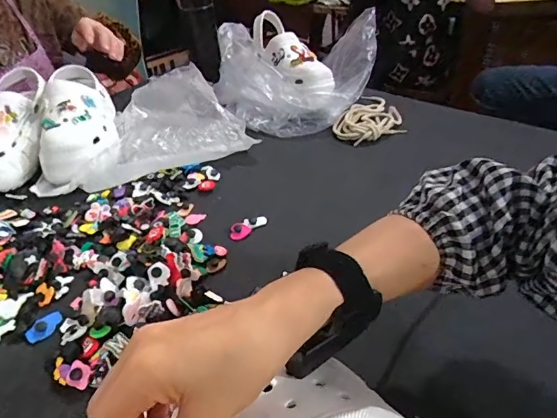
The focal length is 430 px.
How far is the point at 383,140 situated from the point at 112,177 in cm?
43.5

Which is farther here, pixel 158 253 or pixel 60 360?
pixel 158 253

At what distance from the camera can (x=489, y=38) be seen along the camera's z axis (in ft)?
5.242

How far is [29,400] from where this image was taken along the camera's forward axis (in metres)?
0.395

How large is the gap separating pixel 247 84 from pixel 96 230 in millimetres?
388

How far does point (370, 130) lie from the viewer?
71.6cm

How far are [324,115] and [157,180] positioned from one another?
1.011 feet

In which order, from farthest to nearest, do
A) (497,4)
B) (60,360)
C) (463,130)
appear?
(497,4) → (463,130) → (60,360)

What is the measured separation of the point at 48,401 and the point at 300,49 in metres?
0.664

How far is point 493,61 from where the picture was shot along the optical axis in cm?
172.6

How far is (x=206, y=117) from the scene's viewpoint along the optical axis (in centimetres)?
78.1

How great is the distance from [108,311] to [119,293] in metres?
0.025

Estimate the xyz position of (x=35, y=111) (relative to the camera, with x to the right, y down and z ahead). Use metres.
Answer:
(-0.406, -0.162, 0.722)

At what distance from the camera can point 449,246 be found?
295 millimetres

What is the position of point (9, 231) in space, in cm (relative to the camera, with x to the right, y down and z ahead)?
(-36.2, 3.0, 57.9)

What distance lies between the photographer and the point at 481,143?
0.725 m

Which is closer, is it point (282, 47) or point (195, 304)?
point (195, 304)

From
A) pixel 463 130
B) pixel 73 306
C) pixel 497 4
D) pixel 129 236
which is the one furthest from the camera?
pixel 497 4

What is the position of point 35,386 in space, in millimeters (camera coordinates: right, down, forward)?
(-229, 167, 406)

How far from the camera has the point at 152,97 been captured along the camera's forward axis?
2.701 feet

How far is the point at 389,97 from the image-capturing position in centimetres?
82.3

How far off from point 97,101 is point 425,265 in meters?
0.612

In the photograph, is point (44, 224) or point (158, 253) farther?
point (44, 224)
